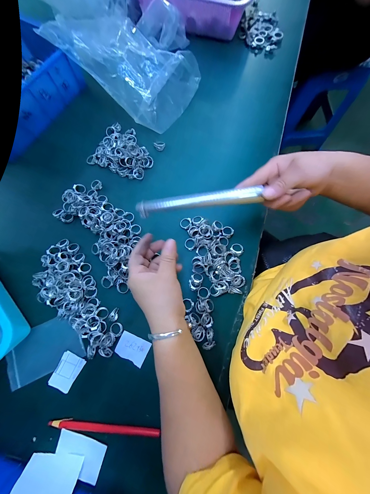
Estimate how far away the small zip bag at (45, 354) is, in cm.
30.4
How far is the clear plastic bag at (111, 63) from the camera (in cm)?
40.1
